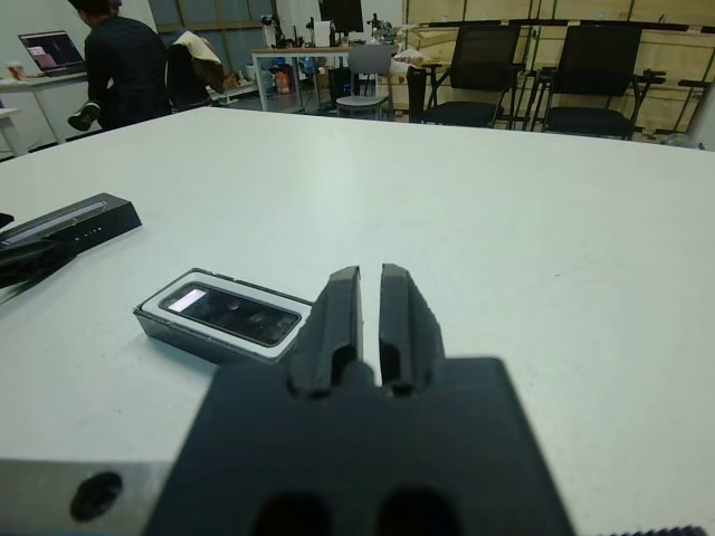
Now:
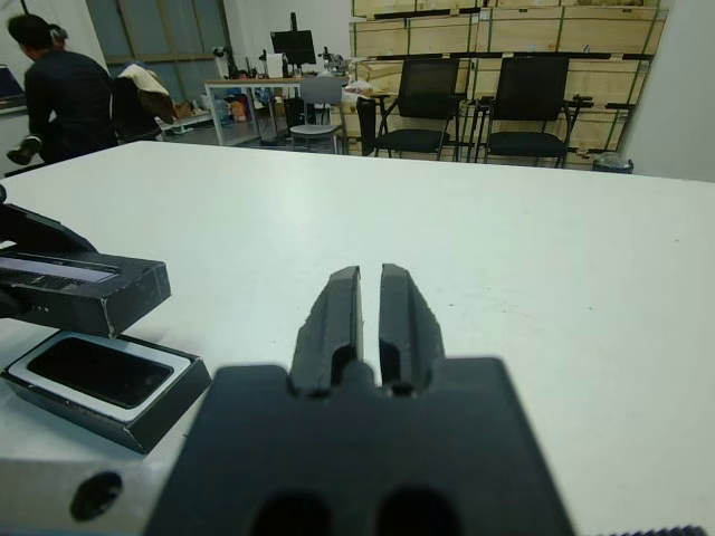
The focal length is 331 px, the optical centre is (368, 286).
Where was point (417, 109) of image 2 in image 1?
[470, 80]
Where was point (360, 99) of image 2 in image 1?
[411, 69]
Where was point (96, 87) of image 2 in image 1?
[153, 54]
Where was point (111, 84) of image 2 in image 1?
[166, 51]
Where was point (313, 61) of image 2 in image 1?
[360, 29]
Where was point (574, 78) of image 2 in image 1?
[646, 51]
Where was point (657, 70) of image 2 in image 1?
out of view
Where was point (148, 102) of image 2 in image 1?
[201, 70]
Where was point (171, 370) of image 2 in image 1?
[303, 316]
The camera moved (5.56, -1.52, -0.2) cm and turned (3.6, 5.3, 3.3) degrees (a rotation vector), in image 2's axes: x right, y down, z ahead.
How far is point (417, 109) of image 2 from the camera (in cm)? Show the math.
Same point in image 1: (470, 80)
Lens distortion: small
Corrected for the turn = (470, 80) rotated by (-3.6, -5.3, -3.3) degrees = (424, 108)
Parallax in x = 424 − 417 = 7 px, too small to triangulate
Estimated depth ≈ 274.3 cm
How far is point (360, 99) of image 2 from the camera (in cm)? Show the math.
Same point in image 1: (411, 69)
Lens distortion: small
Corrected for the turn = (411, 69) rotated by (-3.6, -5.3, -3.3) degrees = (368, 98)
Parallax in x = 368 − 360 = 8 px, too small to triangulate
Estimated depth ≈ 259.4 cm
